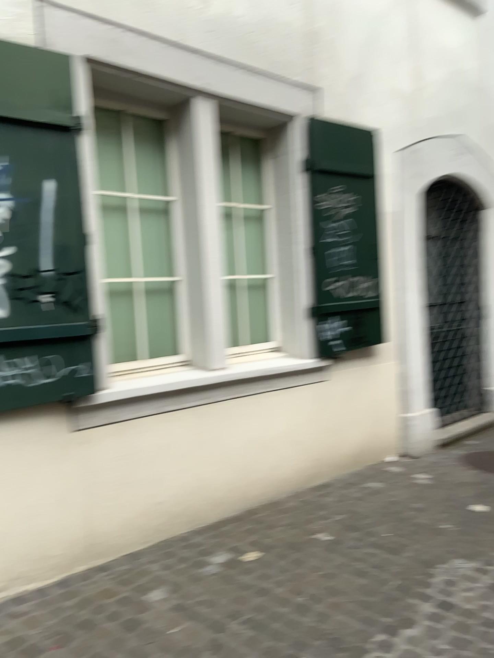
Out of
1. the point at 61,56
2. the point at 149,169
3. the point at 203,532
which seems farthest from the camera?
the point at 149,169

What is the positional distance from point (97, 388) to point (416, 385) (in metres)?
2.98

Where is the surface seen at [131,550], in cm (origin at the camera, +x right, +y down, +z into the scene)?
(-61, 121, 292)

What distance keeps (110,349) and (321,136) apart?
6.84 feet

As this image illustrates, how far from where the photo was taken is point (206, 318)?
336 cm

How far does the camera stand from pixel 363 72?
13.7ft

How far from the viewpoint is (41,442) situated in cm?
263

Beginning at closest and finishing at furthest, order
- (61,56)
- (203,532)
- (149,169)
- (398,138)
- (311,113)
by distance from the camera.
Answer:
(61,56)
(203,532)
(149,169)
(311,113)
(398,138)

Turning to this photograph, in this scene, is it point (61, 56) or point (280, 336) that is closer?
point (61, 56)

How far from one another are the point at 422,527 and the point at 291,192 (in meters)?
2.31

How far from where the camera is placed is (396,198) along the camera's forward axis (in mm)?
4523

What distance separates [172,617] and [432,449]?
311 centimetres

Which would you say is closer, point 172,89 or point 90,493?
point 90,493

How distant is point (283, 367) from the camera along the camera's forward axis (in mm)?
3744

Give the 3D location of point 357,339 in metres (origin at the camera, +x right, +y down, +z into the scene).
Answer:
(0.84, 0.13, 4.12)

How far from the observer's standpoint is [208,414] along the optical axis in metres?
3.32

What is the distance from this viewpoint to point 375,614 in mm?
2322

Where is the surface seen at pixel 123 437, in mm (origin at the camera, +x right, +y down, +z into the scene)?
(-652, 614, 2928)

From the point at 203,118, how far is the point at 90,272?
1.27m

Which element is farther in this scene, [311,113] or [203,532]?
[311,113]

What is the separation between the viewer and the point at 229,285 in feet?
12.9

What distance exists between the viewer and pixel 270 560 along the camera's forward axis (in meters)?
2.81

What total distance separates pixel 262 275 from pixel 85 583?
2.32 m
